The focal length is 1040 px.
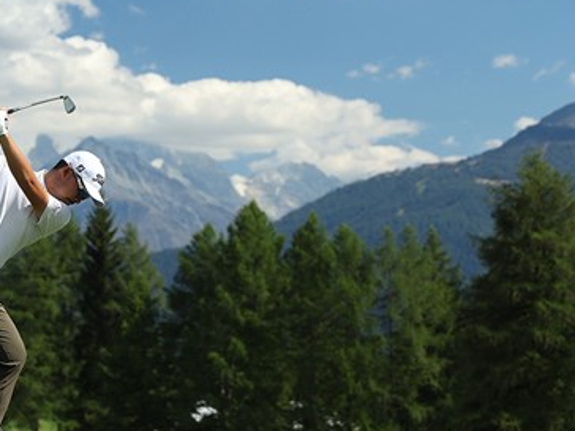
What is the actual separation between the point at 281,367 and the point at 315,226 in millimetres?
9216

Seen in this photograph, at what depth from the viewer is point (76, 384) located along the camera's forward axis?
2468 inches

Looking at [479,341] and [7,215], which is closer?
[7,215]

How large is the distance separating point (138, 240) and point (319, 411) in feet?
80.4

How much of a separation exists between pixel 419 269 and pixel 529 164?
47.5ft

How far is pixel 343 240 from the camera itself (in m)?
55.8

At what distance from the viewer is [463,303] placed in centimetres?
4902

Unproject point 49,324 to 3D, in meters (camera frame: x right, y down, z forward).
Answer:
(-14.41, 6.61, 62.51)

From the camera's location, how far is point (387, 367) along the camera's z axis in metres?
53.0

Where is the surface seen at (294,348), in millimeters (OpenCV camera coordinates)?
(361, 6795, 52986)

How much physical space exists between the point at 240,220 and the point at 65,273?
65.3 ft

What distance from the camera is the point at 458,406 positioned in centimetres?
3951

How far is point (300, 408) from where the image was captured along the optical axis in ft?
171

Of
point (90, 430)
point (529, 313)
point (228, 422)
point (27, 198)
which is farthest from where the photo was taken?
point (90, 430)

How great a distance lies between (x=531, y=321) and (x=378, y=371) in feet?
50.4

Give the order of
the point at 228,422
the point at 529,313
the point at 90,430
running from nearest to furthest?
the point at 529,313 → the point at 228,422 → the point at 90,430

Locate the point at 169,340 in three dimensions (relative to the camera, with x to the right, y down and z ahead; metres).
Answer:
(-6.23, 6.61, 54.70)

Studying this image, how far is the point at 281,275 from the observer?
5433cm

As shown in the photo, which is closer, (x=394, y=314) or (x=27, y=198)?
(x=27, y=198)

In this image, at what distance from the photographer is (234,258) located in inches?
2076

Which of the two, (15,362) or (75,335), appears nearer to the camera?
(15,362)

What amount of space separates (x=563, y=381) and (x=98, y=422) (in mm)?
27960

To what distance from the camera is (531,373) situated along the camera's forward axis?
3784 cm
